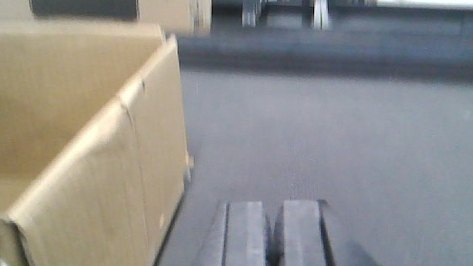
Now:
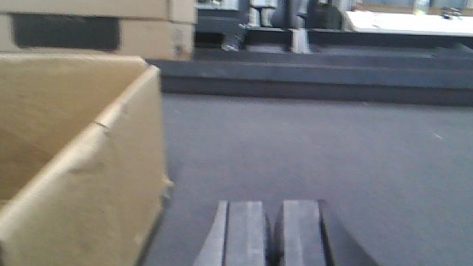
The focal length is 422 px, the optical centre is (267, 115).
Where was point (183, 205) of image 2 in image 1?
[205, 184]
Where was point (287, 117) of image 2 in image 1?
[309, 94]
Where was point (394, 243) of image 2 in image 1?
[422, 229]
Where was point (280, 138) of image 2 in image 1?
[302, 115]
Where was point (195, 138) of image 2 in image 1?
[216, 115]
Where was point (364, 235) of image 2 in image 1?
[391, 220]
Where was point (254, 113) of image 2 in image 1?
[275, 89]
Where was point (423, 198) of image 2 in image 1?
[452, 181]
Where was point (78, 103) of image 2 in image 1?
[98, 78]
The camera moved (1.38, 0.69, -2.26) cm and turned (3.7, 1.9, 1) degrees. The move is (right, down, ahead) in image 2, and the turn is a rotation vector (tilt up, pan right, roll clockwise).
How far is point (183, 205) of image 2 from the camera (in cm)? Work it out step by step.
In image 1: (205, 184)
Lens distortion: small
With the camera's turn undone = (205, 184) rotated by (-3.7, -1.9, -1) degrees = (191, 214)
Shift in y = 214 - 205 = 9 px, too small to triangulate
Estimated depth ≈ 56.9 cm
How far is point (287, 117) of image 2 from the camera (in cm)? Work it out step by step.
In image 1: (309, 94)
Lens distortion: small
With the camera's turn undone = (309, 94) rotated by (-3.7, -1.9, -1) degrees = (295, 121)
Shift in x = 295 - 287 = 8 px, too small to triangulate
Estimated depth ≈ 85.7 cm
